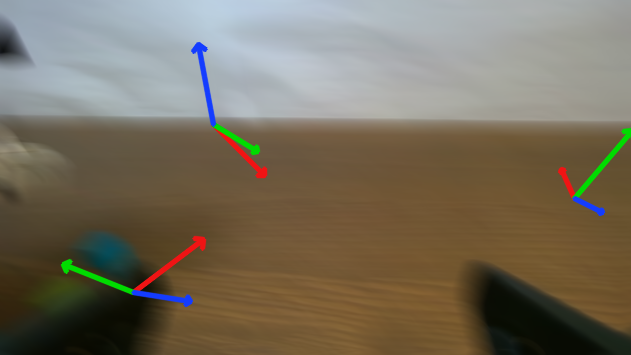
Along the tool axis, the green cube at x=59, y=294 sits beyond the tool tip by 11.9 centimeters.
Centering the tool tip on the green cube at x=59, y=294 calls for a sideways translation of 22.2 centimeters to the left.
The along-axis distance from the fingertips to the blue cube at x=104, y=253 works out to 17.0 centimeters.
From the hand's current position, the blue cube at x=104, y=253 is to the left.
